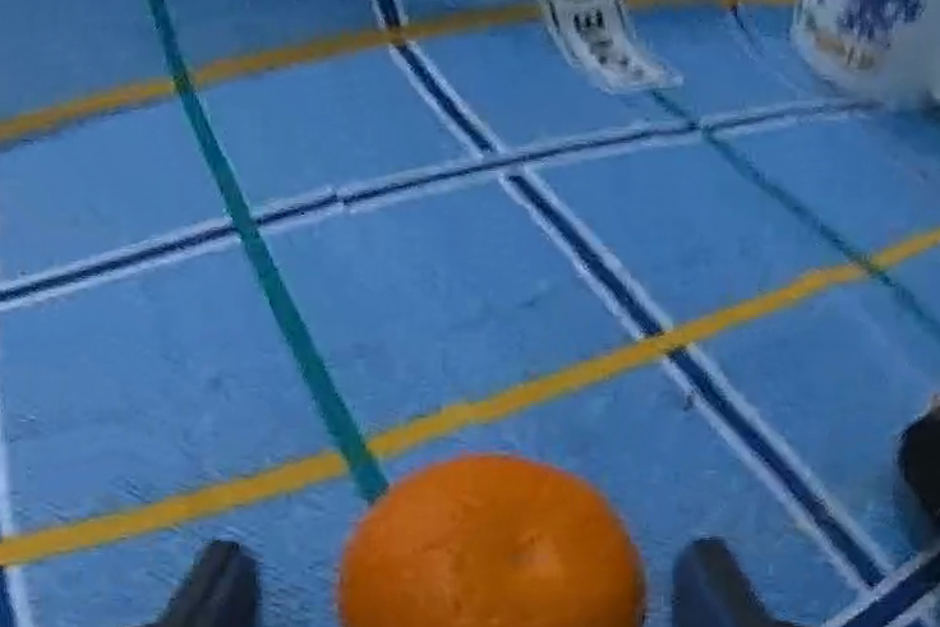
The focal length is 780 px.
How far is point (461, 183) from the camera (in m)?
0.218
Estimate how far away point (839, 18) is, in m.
0.272
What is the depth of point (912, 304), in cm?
19.4
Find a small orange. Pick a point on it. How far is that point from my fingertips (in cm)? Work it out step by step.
Where the fingertips would meet: pixel (464, 558), depth ≈ 13.1 cm
Small orange: pixel (491, 585), depth ≈ 10.4 cm
Forward = object depth - fingertip depth = 10.4 - 13.1 = -2.7 cm
Right of the fingertips ≈ 0.4 cm
Down from the fingertips ≈ -0.3 cm
Total distance = √(forward² + right² + down²) = √((-2.7)² + 0.4² + (-0.3)²) = 2.7 cm
